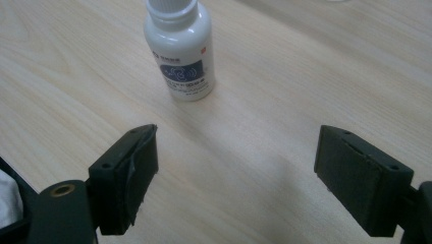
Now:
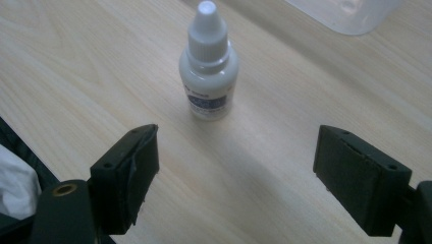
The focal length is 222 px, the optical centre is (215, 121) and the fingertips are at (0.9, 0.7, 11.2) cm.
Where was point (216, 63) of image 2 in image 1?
[180, 13]
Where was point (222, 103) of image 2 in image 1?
[199, 72]
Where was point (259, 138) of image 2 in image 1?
[248, 116]
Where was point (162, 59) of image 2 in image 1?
[137, 43]
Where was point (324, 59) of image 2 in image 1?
[312, 27]
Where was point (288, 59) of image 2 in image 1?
[273, 30]
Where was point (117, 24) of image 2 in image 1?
[88, 12]
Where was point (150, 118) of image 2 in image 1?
[126, 104]
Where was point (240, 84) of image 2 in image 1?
[222, 60]
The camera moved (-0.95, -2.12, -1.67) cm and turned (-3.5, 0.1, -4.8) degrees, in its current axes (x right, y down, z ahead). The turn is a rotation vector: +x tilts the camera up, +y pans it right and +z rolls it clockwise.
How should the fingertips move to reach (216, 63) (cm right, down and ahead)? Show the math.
Match in image 1: (180, 13)
Lens distortion: small
Corrected for the turn = (180, 13) rotated by (3.5, -0.1, 4.8) degrees = (188, -7)
Parallax in y = -7 - 63 = -70 px
Pixels from centre = -7 - 121 = -128 px
Depth = (focal length * move down - pixels from centre * move ahead) / parallax = (222 * (-2.12) - (-128) * (-1.67)) / (-70) = (-470.64 - 213.76) / (-70) = -684.4 / (-70) = 9.8 cm
Right of the camera = (x - centre x) * depth / focal length = (216 - 215) * 9.8 / 222 = 0.0 cm
Down from the camera = (y - centre y) * depth / focal length = (63 - 121) * 9.8 / 222 = -2.6 cm
From the fingertips = (right, down, depth) - fingertips = (0.0, -2.6, 9.8) - (0.9, 0.7, 11.2) = (-0.9, -3.3, -1.4) cm
Between the fingers? no
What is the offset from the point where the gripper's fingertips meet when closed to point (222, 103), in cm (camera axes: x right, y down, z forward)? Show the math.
Match in image 1: (199, 72)
Lens distortion: small
Corrected for the turn = (199, 72) rotated by (3.5, -0.1, 4.8) degrees = (203, 56)
Parallax in y = 56 - 103 = -47 px
Pixels from centre = 56 - 121 = -65 px
Depth = (focal length * move down - pixels from centre * move ahead) / parallax = (222 * (-2.12) - (-65) * (-1.67)) / (-47) = (-470.64 - 108.55) / (-47) = -579.19 / (-47) = 12.3 cm
Right of the camera = (x - centre x) * depth / focal length = (222 - 215) * 12.3 / 222 = 0.4 cm
Down from the camera = (y - centre y) * depth / focal length = (103 - 121) * 12.3 / 222 = -1.0 cm
From the fingertips = (right, down, depth) - fingertips = (0.4, -1.0, 12.3) - (0.9, 0.7, 11.2) = (-0.5, -1.7, 1.1) cm
Between the fingers? no
